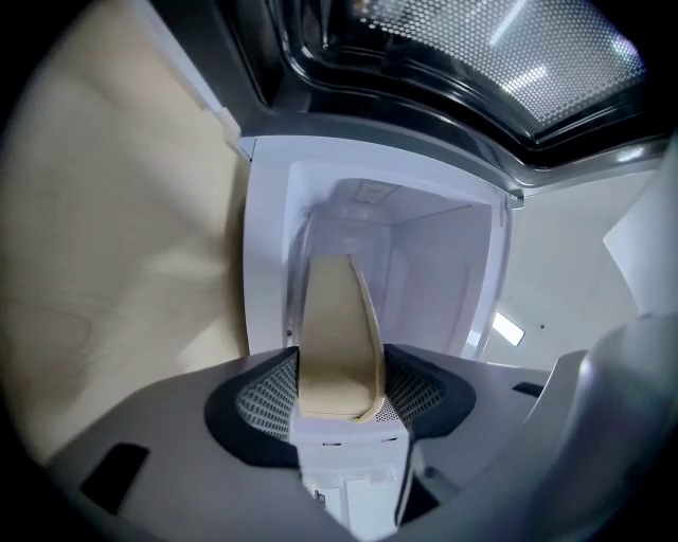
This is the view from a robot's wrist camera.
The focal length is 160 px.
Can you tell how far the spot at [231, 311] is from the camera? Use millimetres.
114 millimetres.

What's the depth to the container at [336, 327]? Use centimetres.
9.8 centimetres.

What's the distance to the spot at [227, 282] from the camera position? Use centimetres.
10.8 centimetres.

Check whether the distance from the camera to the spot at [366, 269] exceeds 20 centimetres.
Yes.

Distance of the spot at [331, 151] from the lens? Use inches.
3.7 inches.

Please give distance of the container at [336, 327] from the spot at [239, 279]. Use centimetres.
9.3 centimetres.

